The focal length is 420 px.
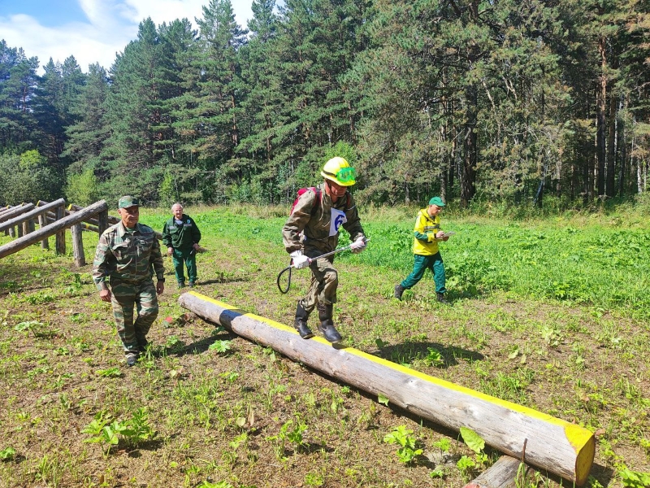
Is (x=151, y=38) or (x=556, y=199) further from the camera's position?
(x=151, y=38)

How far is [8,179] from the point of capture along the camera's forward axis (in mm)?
49000

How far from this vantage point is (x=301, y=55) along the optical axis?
38.0 m

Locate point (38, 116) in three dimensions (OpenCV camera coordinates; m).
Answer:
(-44.36, -19.69, 65.12)

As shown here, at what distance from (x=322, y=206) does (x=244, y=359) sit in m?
2.24

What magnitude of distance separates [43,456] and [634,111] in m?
38.7

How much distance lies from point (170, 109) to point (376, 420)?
53155mm

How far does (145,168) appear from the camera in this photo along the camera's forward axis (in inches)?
2019

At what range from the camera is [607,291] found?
24.9 ft

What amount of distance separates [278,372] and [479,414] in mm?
2395

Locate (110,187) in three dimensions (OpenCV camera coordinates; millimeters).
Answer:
(-25650, -6765, 50375)

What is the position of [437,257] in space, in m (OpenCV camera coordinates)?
(2.05, 0.24, 7.66)

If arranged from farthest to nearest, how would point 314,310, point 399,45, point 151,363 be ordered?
point 399,45, point 314,310, point 151,363

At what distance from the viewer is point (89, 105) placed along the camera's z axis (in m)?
63.2

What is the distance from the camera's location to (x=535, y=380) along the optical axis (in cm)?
474

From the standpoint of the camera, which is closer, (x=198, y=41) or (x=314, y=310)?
(x=314, y=310)

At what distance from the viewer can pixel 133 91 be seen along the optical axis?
51.0 metres

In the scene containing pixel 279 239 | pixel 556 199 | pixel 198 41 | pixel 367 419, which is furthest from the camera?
pixel 198 41

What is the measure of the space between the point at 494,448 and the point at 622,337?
358 centimetres

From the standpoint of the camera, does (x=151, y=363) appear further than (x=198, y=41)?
No

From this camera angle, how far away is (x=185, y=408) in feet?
13.6

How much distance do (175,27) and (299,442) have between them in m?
58.6

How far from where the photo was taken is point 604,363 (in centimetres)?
508
